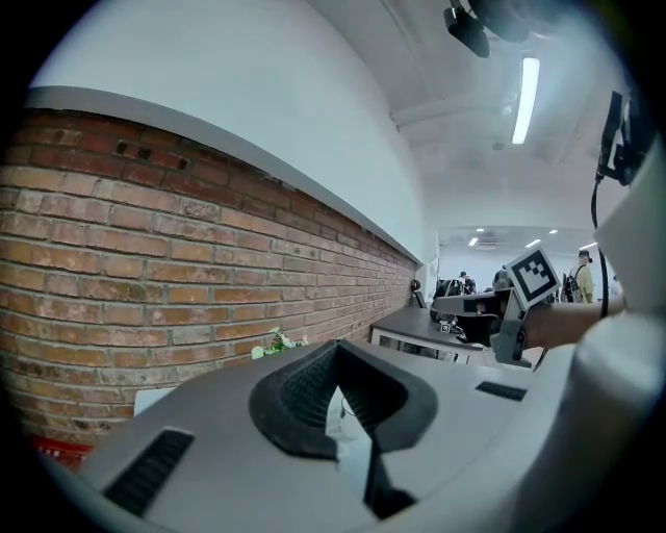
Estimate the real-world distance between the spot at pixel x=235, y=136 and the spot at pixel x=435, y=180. 133.0 inches
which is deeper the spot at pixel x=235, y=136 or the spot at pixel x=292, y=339 the spot at pixel x=292, y=339
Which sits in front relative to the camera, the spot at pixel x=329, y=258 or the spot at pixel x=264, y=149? the spot at pixel x=264, y=149
